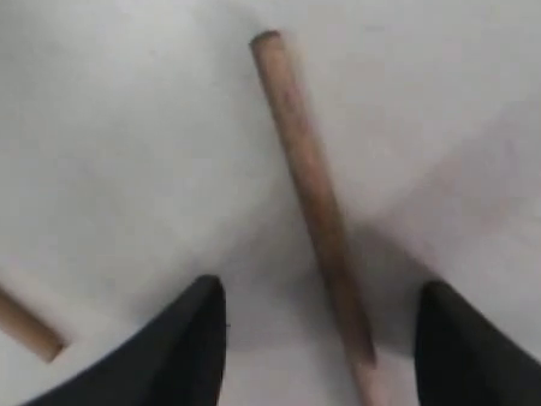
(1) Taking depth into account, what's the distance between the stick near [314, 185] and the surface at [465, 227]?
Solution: Approx. 2.9 centimetres.
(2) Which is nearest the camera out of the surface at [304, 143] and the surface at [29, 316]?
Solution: The surface at [304, 143].
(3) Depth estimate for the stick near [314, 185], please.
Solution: Approx. 10.7 centimetres.
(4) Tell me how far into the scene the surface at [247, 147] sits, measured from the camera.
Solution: Approx. 10.8 centimetres.
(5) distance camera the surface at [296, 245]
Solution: Approx. 11.3 centimetres.
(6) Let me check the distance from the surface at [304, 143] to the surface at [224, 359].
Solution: Approx. 4.4 centimetres.
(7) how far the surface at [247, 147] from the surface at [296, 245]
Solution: Approx. 2.1 centimetres.
